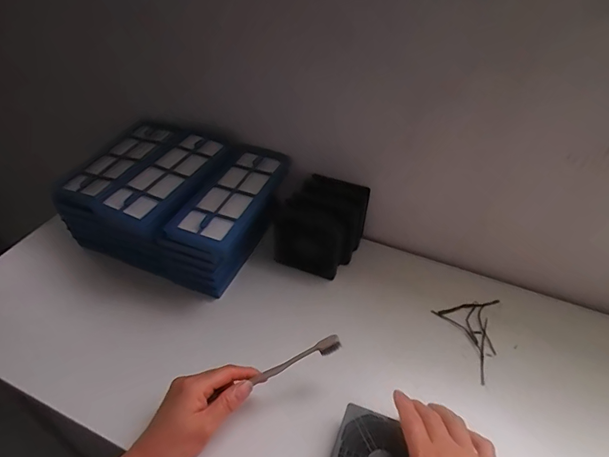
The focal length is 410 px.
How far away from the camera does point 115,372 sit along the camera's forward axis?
63.0 cm

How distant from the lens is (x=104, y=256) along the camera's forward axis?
2.053 ft

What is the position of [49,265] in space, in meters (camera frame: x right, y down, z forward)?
(-0.379, 0.054, 0.616)

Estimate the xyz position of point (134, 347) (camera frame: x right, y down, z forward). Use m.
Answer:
(-0.261, 0.183, 0.636)

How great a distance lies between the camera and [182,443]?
38.2 cm

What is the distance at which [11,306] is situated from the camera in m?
0.583

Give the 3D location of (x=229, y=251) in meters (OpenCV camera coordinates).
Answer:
(-0.095, 0.029, 0.522)

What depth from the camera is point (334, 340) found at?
1.447ft

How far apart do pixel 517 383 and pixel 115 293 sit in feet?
2.079

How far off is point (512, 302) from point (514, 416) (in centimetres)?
18.0

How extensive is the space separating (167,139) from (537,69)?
49.4 cm

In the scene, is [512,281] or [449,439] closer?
[449,439]

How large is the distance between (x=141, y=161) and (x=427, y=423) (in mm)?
487

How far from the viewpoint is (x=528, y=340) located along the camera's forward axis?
63.1 cm

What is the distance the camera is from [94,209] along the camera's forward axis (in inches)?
20.93

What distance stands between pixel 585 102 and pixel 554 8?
99mm

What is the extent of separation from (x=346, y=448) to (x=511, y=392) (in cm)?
37.6

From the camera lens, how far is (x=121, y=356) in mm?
632

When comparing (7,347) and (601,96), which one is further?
(7,347)

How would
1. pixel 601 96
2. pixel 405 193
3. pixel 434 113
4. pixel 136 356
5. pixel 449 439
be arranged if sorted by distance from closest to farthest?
pixel 449 439 < pixel 601 96 < pixel 434 113 < pixel 405 193 < pixel 136 356

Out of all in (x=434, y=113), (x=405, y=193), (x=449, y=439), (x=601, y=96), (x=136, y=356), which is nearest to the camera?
(x=449, y=439)

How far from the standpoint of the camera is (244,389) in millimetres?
423

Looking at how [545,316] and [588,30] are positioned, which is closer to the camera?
[588,30]
